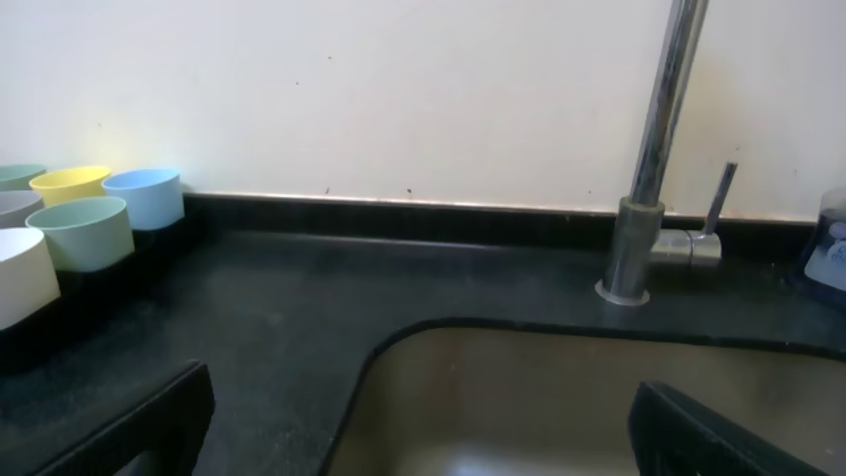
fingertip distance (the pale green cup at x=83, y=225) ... 16in
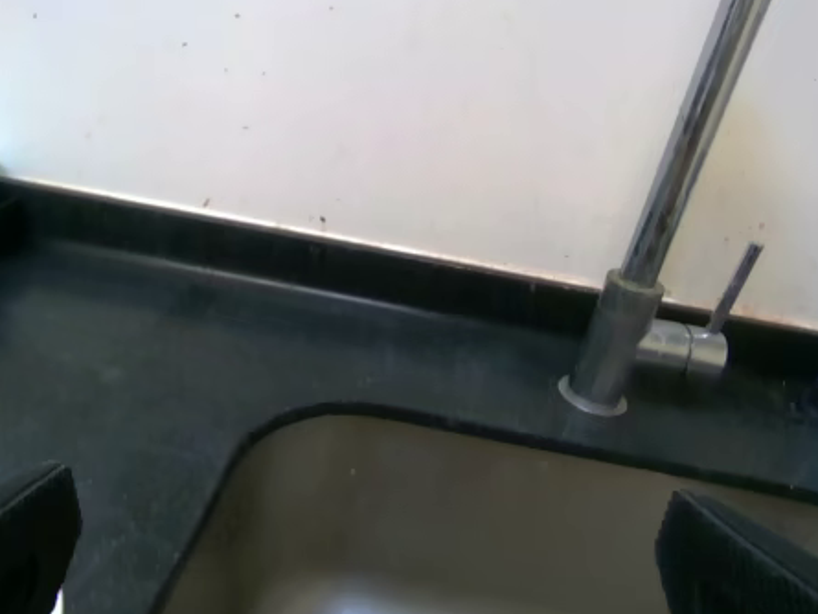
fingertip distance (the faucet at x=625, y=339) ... 13in
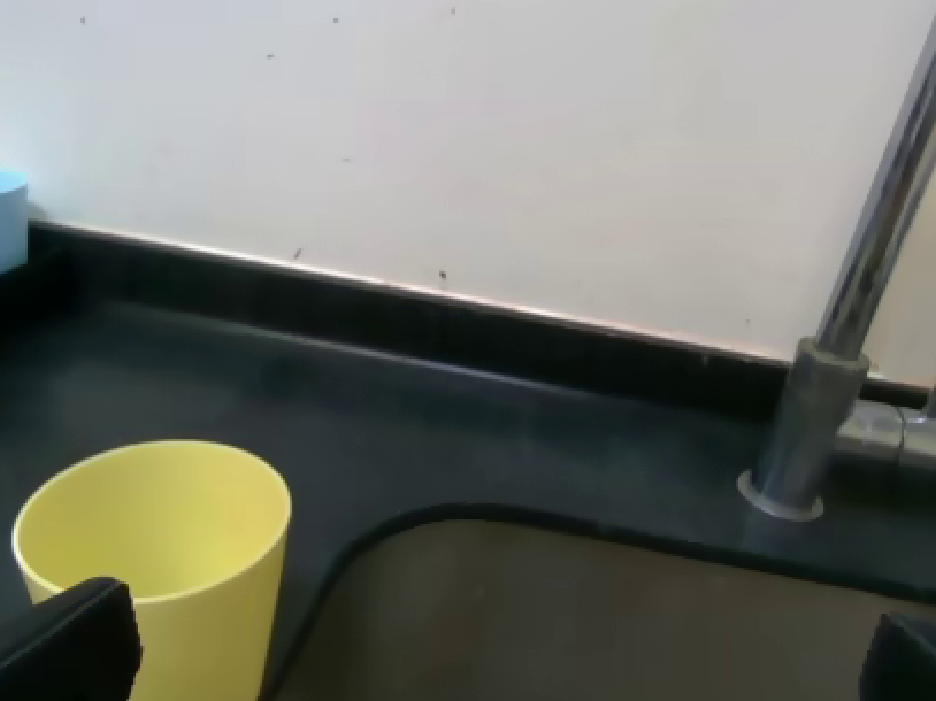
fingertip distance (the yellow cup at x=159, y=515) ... 8in
